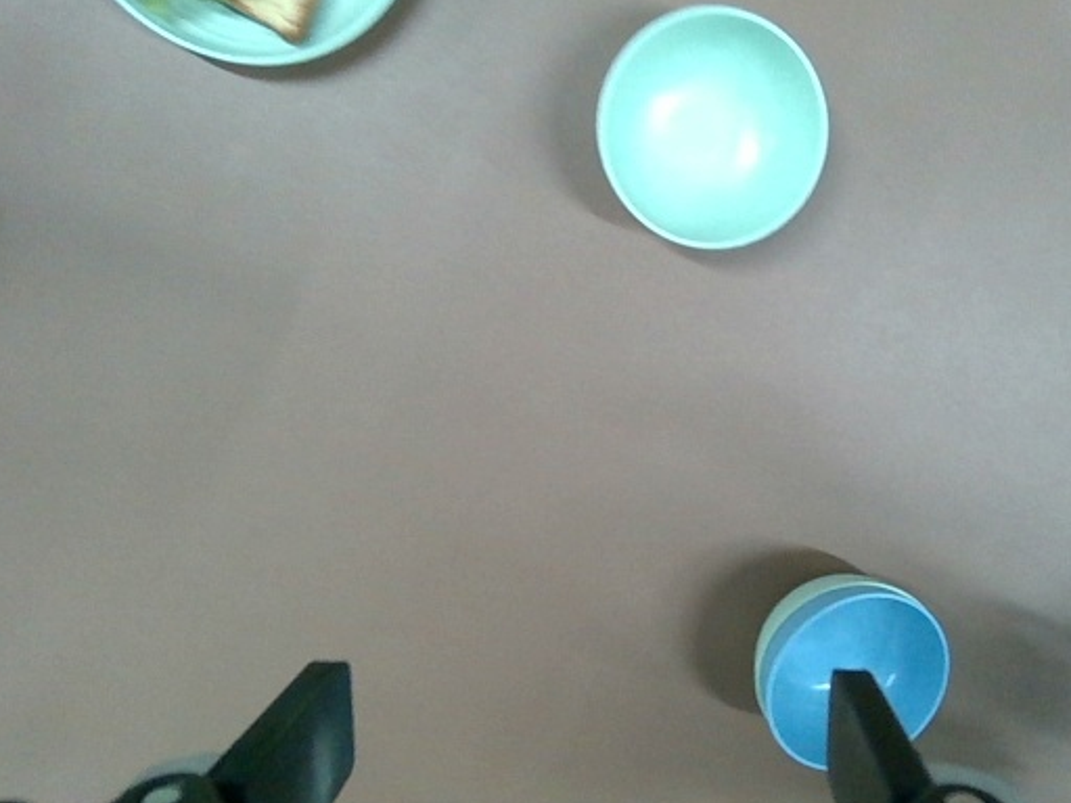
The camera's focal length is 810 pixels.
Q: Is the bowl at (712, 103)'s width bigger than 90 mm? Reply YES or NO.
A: YES.
